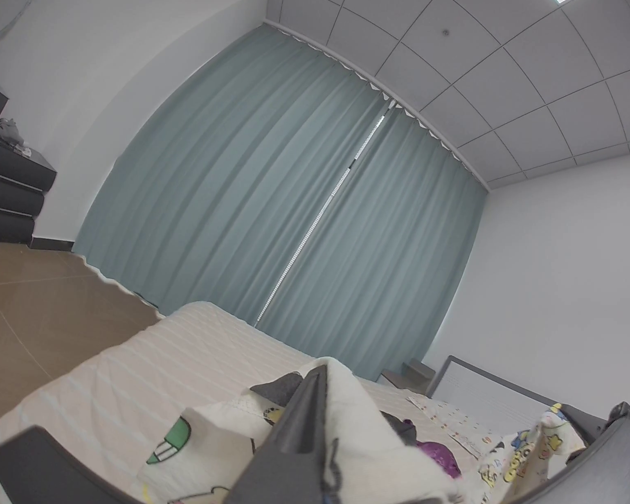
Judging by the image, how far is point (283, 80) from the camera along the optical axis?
1643mm

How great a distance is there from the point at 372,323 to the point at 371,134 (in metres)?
1.728

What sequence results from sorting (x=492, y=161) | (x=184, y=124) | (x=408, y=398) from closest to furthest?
(x=408, y=398), (x=184, y=124), (x=492, y=161)

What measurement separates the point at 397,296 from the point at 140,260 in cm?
217.9

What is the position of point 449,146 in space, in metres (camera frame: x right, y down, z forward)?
(1.517, -1.223, 1.999)

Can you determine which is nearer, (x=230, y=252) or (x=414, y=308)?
(x=230, y=252)

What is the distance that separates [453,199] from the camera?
6.566 feet

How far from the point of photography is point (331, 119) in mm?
1717

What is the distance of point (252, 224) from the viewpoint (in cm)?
154.9

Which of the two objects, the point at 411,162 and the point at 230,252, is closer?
the point at 230,252

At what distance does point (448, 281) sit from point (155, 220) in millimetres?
2726

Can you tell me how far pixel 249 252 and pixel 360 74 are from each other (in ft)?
6.922

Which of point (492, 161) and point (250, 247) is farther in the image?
point (492, 161)

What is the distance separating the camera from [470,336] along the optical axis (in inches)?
59.69

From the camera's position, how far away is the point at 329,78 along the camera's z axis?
1742mm

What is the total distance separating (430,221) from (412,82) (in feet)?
4.637

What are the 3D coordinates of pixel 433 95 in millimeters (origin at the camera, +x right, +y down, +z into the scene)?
(1133, -1541, 1604)

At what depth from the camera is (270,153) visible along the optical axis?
159.8 cm

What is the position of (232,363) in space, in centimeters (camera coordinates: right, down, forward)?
(-32.1, 42.2, 72.5)

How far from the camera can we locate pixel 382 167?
180.8 centimetres

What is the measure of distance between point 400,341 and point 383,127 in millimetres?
2065

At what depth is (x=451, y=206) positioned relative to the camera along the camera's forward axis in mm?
1989

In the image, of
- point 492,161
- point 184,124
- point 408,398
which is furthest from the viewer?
point 492,161
